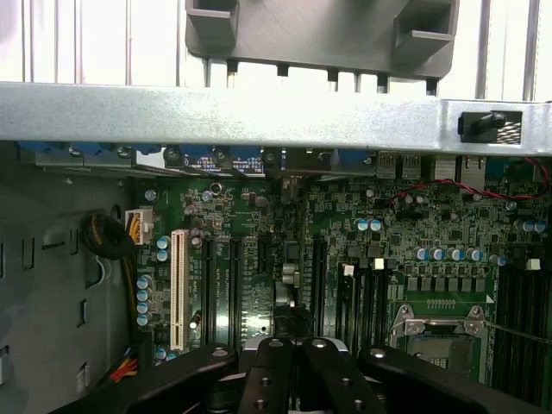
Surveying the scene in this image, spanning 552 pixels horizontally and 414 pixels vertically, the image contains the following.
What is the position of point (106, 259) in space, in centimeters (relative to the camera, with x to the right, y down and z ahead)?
(-10.3, 2.9, 20.5)

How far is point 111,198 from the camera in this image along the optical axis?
8.85 inches

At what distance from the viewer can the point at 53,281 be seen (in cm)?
16.8

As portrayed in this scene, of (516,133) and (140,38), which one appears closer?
(516,133)

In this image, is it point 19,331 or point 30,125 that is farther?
point 19,331

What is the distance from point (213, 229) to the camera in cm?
25.1

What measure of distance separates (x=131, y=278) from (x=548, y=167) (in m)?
0.31

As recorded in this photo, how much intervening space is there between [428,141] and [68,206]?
6.81 inches

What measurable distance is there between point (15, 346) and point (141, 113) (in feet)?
0.39

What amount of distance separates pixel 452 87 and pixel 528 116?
0.19 meters

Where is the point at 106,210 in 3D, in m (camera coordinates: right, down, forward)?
(-0.109, 0.000, 0.219)

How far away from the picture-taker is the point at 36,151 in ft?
0.45

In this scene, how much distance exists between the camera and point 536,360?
25.8cm

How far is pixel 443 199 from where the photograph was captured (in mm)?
253

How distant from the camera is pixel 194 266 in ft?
0.82

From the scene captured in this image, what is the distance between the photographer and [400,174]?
237mm

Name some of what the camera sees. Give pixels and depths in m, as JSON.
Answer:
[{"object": "processor socket", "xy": [440, 323], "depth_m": 0.249}]

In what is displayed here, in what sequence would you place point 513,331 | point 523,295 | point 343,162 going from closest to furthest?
point 343,162
point 513,331
point 523,295
